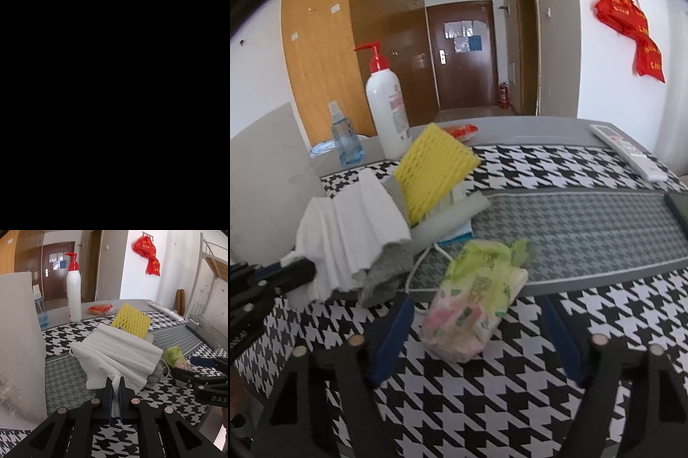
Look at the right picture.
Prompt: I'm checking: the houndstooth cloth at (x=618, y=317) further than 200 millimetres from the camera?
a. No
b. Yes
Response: a

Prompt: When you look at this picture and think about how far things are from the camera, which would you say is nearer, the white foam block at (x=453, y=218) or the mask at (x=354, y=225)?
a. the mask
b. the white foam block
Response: a

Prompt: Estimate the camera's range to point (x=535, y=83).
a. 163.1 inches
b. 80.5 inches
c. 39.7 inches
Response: b

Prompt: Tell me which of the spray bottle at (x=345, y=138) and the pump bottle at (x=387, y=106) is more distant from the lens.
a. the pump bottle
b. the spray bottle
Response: b

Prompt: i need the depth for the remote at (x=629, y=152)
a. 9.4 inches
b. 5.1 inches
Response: a

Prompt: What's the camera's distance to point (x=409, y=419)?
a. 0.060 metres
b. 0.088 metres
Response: b

